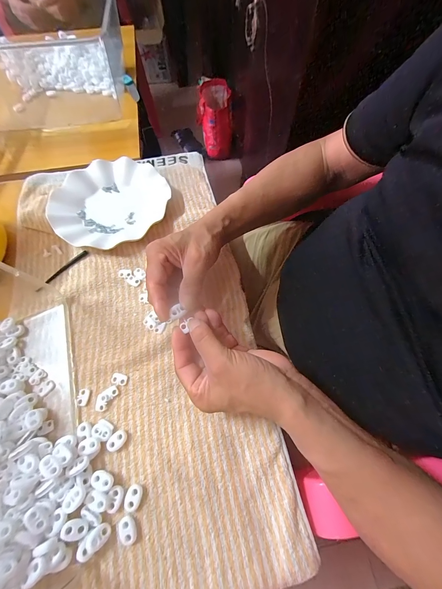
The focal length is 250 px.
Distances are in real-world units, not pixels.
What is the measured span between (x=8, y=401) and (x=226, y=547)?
0.272 meters

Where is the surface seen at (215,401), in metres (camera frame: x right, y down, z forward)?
(-0.005, 0.102, 0.238)

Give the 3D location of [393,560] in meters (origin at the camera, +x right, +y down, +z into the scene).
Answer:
(0.138, 0.213, 0.201)

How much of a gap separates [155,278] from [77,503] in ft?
0.747

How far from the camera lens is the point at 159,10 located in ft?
4.321

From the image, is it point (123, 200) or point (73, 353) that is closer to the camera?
point (73, 353)

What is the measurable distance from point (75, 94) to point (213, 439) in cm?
75.9

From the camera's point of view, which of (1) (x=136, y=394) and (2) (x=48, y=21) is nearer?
(1) (x=136, y=394)

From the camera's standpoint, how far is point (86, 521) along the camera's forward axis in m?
0.241

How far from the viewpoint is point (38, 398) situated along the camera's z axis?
29.0 cm

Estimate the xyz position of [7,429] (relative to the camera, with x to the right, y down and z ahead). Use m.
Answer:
(-0.224, 0.142, 0.264)

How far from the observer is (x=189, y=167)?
462mm

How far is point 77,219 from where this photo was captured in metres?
0.401

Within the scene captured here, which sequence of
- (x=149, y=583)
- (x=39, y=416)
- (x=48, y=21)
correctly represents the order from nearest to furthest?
(x=149, y=583) → (x=39, y=416) → (x=48, y=21)

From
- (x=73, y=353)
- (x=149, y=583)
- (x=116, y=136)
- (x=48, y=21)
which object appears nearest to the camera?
(x=149, y=583)

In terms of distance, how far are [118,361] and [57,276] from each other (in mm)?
163

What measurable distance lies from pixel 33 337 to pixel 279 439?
32.7 cm

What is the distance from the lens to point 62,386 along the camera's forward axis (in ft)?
0.993

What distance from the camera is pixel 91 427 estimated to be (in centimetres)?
27.9

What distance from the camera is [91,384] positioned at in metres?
0.302

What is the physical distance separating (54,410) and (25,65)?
2.505 ft

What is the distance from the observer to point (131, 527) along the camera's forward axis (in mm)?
242

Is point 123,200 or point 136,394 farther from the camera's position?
point 123,200
